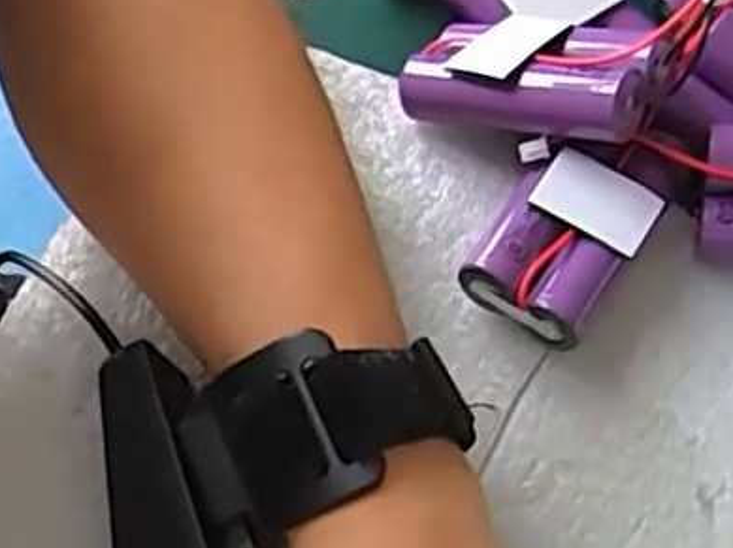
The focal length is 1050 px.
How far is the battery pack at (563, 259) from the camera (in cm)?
27.9
